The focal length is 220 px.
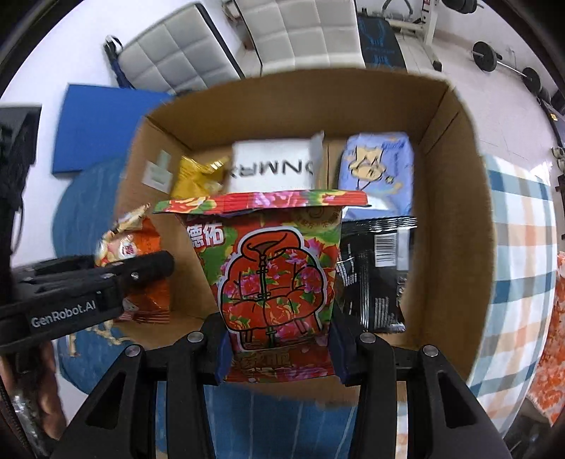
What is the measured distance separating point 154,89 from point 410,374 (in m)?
0.962

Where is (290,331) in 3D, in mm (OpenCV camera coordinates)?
(5, 41, 93)

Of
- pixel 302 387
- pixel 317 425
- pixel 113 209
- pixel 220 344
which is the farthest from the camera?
pixel 113 209

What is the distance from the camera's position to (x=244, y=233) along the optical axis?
79 millimetres

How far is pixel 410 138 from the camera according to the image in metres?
0.194

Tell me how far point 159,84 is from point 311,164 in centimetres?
78.8

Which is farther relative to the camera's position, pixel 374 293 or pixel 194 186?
pixel 194 186

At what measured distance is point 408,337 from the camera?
185mm

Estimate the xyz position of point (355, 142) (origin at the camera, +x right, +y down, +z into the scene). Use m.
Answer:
(0.070, -0.092, 0.182)

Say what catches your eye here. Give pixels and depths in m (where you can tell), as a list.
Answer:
- panda bag (134, 247)
- black packet (374, 272): 0.174 m
- checked blanket (515, 265)
- box (459, 211): 0.132 m
- red floral packet (278, 268): 0.084 m
- blue mat (102, 119)

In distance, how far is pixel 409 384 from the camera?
61 mm

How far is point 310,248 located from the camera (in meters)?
0.082

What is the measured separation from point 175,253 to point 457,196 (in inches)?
12.62

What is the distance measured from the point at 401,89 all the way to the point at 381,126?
0.056 m

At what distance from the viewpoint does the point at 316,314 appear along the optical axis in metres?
0.091

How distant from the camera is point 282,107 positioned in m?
0.191

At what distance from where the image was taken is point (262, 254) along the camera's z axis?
82 millimetres

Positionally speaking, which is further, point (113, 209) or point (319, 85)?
point (113, 209)
